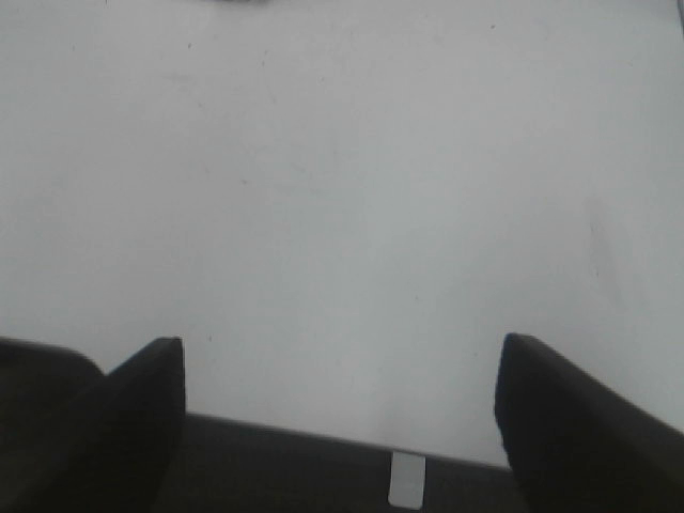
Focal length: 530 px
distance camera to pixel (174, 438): 11.1 centimetres
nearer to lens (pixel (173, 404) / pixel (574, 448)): pixel (574, 448)
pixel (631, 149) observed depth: 44.3 centimetres
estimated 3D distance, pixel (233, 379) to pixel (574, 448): 27.7 centimetres
